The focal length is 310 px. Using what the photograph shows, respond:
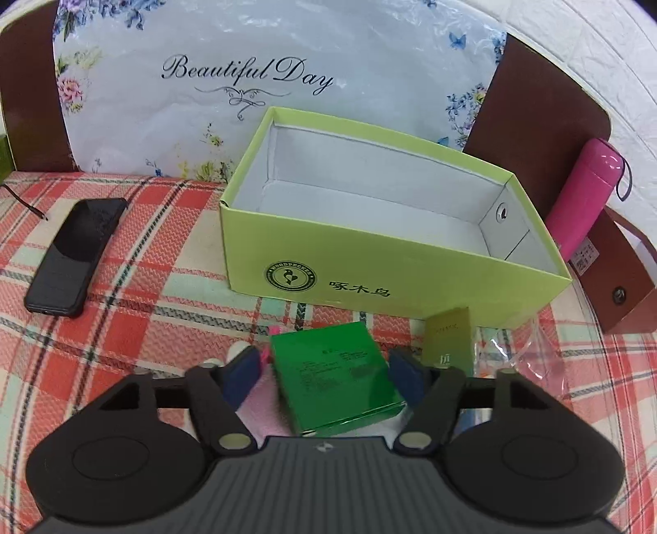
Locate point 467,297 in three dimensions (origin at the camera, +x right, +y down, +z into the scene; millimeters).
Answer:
(110, 15, 216)

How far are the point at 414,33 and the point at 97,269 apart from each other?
35.5cm

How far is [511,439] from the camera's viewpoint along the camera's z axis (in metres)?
0.053

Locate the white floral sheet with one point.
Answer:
(263, 82)

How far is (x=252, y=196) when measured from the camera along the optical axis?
0.249 metres

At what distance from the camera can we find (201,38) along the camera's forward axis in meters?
0.203

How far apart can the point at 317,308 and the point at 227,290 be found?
0.073 meters

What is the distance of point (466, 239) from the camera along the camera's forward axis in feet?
1.095

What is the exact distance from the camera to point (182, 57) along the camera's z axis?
0.706ft

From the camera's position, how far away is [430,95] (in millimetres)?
248

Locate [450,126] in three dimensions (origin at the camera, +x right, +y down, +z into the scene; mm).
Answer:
(132, -158, 272)

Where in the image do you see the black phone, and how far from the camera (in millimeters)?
(74, 255), 211 millimeters

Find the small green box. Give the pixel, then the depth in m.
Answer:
(337, 378), 0.144 m

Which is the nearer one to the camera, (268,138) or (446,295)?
(446,295)

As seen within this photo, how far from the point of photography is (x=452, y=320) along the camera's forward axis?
225 millimetres

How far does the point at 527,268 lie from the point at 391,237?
4.31 inches

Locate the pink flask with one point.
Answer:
(587, 197)

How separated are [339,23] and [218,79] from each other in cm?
12.7

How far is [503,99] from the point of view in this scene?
0.239 metres

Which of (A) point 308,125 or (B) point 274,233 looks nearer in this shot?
(B) point 274,233

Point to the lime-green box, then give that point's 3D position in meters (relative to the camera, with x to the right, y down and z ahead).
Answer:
[312,263], at (-0.008, -0.009, 0.198)
